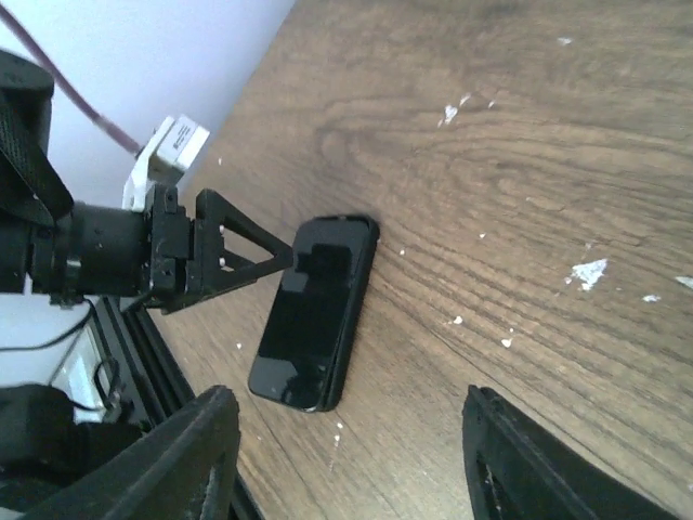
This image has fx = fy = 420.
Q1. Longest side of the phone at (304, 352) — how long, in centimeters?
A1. 15.0 centimeters

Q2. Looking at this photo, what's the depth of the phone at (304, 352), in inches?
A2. 12.5 inches

